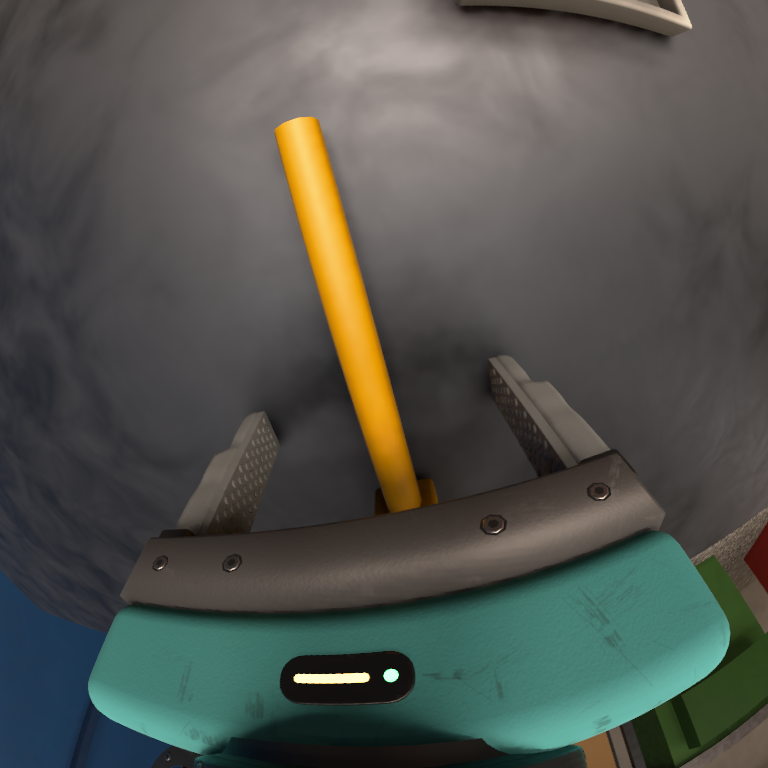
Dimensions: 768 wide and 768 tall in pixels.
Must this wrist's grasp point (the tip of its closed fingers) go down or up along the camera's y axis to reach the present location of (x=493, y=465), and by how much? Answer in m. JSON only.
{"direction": "down", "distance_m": 0.032}

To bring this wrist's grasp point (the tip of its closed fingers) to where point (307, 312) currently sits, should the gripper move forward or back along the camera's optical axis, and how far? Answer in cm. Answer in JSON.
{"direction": "back", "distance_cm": 1.9}

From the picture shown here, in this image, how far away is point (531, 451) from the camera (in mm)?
107

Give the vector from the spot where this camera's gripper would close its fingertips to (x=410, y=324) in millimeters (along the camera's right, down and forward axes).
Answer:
(13, -32, -15)

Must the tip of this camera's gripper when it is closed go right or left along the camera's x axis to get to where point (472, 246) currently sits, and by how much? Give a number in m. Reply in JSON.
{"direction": "right", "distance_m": 0.036}

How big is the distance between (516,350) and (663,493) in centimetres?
18.4

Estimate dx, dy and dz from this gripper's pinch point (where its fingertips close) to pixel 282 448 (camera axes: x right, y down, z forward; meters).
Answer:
(-0.046, 0.022, 0.009)

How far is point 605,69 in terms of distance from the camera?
0.282ft

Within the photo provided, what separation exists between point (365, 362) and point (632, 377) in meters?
0.138

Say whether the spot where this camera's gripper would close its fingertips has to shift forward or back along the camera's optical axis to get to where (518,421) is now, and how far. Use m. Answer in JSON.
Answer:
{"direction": "back", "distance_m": 0.039}

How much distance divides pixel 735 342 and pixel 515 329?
167 millimetres

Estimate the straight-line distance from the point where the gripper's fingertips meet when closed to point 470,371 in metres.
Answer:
0.042

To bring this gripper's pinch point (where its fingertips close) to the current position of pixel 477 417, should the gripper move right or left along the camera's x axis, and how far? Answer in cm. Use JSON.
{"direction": "right", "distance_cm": 4.5}

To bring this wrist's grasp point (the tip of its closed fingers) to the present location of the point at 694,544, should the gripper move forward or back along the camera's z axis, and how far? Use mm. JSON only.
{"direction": "forward", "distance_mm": 88}

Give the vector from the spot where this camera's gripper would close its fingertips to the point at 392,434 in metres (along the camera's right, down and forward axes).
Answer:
(0.006, 0.010, -0.019)

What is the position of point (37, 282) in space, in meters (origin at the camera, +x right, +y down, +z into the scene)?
(-0.183, -0.054, 0.116)

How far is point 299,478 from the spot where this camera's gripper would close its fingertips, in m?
0.058

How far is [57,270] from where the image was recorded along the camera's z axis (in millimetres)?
116

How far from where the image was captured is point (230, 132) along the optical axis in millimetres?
100

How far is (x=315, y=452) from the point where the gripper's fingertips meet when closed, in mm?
39
